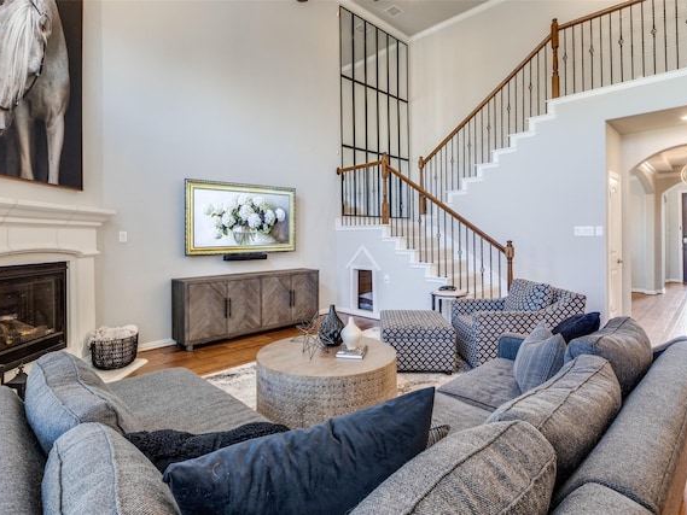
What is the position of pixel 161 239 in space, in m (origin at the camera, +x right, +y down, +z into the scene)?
(-2.04, -0.20, 4.33)

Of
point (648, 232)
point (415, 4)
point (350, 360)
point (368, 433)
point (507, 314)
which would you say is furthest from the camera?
point (648, 232)

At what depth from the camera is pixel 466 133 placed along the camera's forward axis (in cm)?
697

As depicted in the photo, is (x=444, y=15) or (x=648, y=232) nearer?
(x=444, y=15)

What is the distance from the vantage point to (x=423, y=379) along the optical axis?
3233 mm

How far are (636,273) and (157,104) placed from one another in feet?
32.5

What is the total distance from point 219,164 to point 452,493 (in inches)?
187

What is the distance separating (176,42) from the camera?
4347mm

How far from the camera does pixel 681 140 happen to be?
15.8 feet

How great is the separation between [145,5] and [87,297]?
10.1ft

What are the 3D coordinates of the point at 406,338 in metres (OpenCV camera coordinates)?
(0.53, 0.69, 3.35)

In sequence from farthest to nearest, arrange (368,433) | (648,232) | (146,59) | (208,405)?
(648,232) > (146,59) > (208,405) > (368,433)

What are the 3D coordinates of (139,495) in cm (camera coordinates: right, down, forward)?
(-35, 41, 66)

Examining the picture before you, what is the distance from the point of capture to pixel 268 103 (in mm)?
5253

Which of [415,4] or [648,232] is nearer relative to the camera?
[415,4]

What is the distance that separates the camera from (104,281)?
391 cm

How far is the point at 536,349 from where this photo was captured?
1864 millimetres

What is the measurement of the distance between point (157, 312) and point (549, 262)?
482 cm

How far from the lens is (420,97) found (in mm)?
7696

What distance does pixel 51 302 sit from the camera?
11.2 feet

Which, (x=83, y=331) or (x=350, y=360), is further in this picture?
(x=83, y=331)

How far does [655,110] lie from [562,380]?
4534 millimetres

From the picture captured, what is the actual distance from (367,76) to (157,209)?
4.69 m
